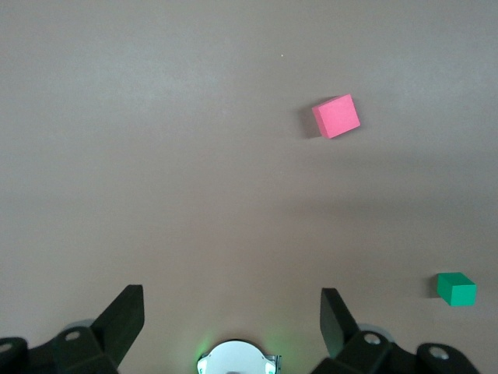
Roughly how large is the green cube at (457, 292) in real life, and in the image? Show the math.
Actual span ≈ 6.9 cm
Endpoints: (457, 273), (457, 305)
Span in the image = 305 - 273 = 32 px
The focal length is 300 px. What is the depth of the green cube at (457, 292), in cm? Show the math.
Depth = focal length × actual span / span in the image = 300 × 6.9 / 32 = 64.7 cm
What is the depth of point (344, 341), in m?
0.114
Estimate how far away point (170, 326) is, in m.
0.706
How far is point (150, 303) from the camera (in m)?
0.691
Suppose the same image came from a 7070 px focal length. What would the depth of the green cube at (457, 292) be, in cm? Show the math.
Depth = focal length × actual span / span in the image = 7070 × 6.9 / 32 = 1524.5 cm
